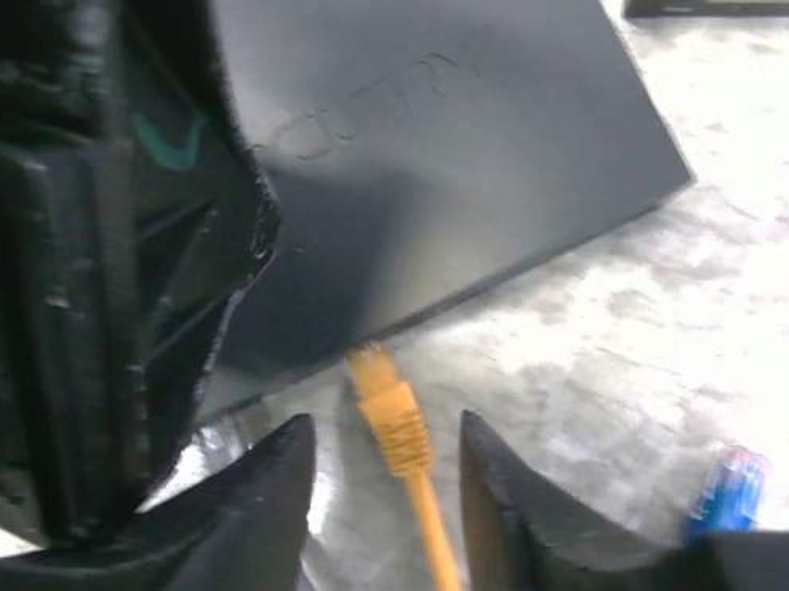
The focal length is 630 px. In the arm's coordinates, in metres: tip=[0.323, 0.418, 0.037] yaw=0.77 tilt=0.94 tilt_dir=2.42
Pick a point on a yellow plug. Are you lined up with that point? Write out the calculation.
Yellow plug: pixel (388, 404)
Going straight down, the gripper lands at: (388, 428)
Gap right in the image ≈ 0.000 m
Gap up in the image ≈ 0.006 m
Image right, in the arm's axes = (cos(yaw), sin(yaw)) = (cos(0.77), sin(0.77)) = (0.718, 0.696)
Image up, in the arm's axes = (-sin(yaw), cos(yaw)) = (-0.696, 0.718)
Move = gap right × image right + gap up × image up = 0.000 × (0.718, 0.696) + 0.006 × (-0.696, 0.718) = (-0.004, 0.004) m
Goal = tip + move = (0.323, 0.418) + (-0.004, 0.004) = (0.319, 0.422) m
Distance to move = √((-0.004)² + 0.004²) = 0.006 m
Lined up (within 0.02 m)? 0.006 < 0.02, so yes
